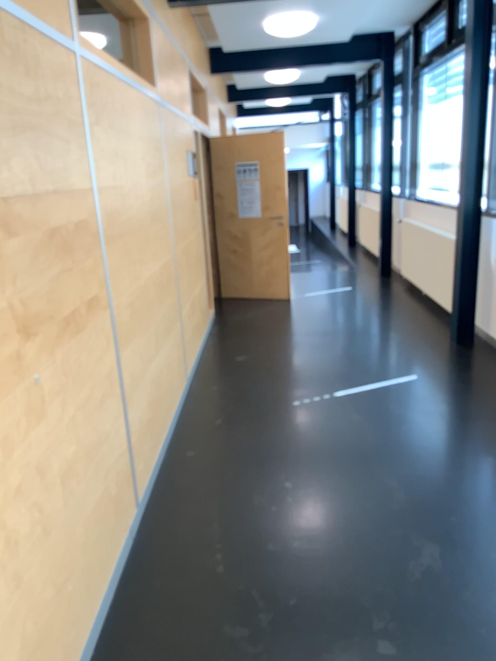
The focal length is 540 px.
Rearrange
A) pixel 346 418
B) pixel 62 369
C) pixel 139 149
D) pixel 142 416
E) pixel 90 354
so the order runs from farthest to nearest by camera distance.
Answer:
1. pixel 346 418
2. pixel 139 149
3. pixel 142 416
4. pixel 90 354
5. pixel 62 369

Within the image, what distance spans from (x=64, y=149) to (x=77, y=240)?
31 cm

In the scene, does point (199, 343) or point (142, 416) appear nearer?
point (142, 416)

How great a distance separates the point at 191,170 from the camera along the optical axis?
4.89 meters

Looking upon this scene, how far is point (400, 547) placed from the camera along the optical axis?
2271mm

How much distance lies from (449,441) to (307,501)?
993mm

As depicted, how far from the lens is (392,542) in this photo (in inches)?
90.7

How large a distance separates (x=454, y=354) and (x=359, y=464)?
1984 millimetres

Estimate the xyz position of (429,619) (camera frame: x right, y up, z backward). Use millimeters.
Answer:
(647, -1054, -1915)

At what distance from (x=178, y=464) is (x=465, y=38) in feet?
12.7

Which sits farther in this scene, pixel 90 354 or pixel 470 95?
pixel 470 95

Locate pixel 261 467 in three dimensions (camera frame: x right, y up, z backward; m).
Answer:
(0.08, -0.79, -2.96)

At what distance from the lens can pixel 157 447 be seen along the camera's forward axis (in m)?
3.07

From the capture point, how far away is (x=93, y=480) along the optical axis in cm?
197

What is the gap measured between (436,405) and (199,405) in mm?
1606

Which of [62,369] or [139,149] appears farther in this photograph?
[139,149]

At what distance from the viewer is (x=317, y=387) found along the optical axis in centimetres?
395

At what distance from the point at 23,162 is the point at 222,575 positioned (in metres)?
1.71

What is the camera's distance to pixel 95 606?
1917 mm

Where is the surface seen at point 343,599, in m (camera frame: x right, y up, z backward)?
(0.36, -1.04, -2.03)

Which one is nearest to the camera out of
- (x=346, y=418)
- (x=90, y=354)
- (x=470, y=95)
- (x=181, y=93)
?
(x=90, y=354)

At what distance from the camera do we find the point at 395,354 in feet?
14.8

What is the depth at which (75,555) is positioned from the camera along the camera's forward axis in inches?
69.4
